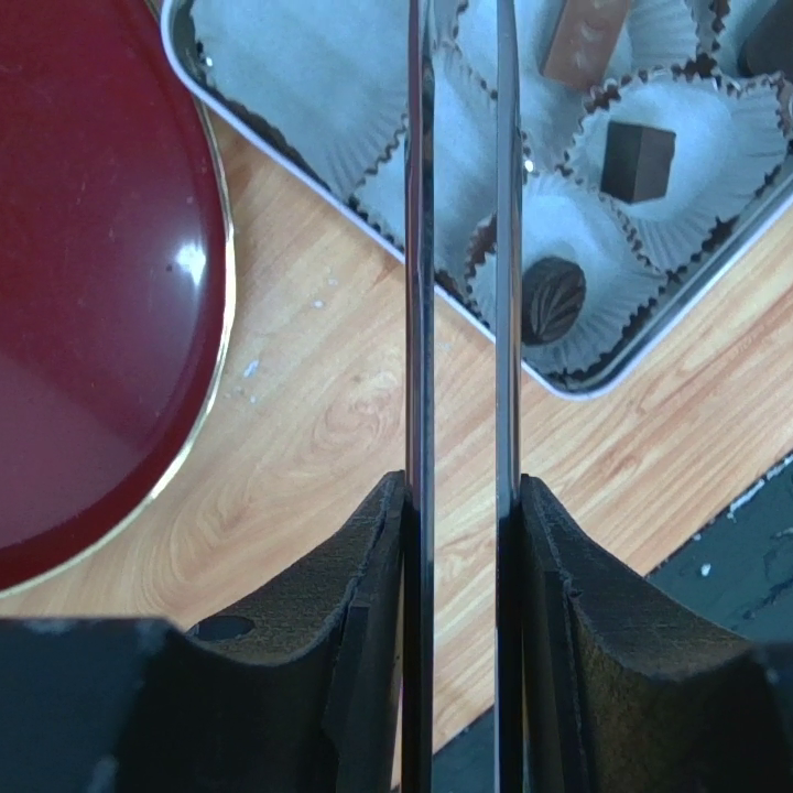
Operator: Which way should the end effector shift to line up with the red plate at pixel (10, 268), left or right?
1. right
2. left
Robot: 2
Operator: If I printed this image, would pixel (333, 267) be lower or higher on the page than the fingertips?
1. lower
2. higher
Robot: 2
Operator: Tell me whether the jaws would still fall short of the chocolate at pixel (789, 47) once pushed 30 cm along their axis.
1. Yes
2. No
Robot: 2
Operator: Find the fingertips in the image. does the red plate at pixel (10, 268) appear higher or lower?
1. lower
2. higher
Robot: 2
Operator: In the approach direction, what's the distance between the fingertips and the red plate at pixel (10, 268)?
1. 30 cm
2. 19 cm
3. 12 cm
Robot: 3
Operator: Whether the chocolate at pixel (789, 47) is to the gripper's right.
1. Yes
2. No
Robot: 1
